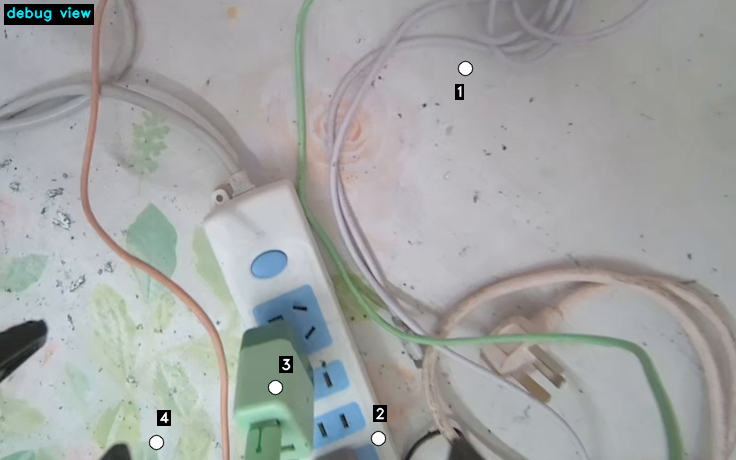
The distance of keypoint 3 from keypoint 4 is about 133 millimeters.
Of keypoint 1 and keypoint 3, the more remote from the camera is keypoint 1.
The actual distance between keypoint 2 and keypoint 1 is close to 200 millimeters.
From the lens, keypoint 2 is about 267 millimeters away.
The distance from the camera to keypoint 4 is 276 millimeters.
